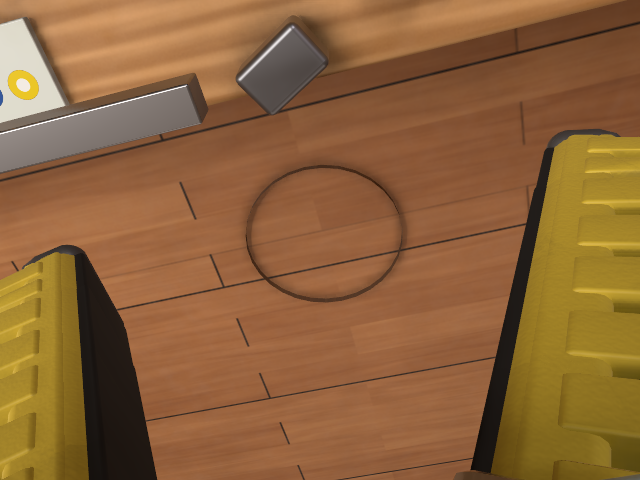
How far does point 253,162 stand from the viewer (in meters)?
1.527

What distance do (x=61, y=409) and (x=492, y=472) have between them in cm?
6.3

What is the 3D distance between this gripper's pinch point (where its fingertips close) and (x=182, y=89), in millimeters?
290

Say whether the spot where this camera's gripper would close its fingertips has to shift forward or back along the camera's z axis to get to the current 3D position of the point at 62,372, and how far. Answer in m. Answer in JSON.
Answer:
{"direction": "back", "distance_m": 0.044}

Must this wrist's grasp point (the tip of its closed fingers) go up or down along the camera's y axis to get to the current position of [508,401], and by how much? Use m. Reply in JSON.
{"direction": "down", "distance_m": 0.019}

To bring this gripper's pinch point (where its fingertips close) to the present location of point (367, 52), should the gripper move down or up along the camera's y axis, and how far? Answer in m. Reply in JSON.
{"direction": "up", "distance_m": 0.209}

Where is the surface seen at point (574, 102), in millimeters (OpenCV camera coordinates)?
(633, -342, 1444)

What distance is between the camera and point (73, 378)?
0.096 meters

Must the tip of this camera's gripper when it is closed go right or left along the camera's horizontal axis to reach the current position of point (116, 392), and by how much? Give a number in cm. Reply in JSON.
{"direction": "left", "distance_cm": 3.6}

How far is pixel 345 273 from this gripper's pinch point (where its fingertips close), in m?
1.576

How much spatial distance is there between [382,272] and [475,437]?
80.8 cm

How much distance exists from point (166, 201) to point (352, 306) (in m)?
0.632

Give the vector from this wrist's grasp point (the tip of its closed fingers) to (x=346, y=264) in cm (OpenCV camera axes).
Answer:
(7.8, 7.1, 155.4)

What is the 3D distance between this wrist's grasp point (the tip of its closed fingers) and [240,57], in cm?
55.5

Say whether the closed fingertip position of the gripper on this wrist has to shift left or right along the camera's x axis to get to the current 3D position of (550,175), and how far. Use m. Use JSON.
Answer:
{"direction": "right", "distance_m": 0.046}

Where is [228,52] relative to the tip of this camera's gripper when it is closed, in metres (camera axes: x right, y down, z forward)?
(-0.101, -0.209, 0.506)

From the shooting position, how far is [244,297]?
1.757 meters

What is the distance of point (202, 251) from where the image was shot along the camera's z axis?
5.482 ft

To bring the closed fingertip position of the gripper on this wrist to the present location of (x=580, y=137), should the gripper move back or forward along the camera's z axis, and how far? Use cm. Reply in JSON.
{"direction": "back", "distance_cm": 2.1}

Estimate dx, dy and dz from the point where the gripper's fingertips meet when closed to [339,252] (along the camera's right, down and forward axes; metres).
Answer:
(0.057, 0.036, 1.533)
